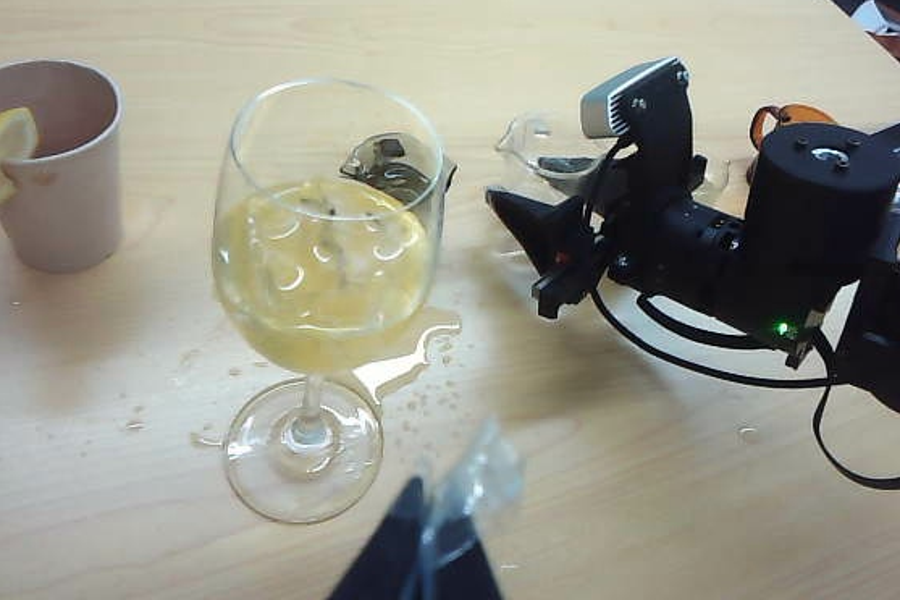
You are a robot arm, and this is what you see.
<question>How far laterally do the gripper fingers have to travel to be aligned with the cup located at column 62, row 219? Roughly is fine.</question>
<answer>left 21 cm</answer>
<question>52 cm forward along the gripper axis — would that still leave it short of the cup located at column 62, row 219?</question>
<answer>no</answer>
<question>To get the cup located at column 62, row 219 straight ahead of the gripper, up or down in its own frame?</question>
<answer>down</answer>
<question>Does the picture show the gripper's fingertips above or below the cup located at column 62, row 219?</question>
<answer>below</answer>
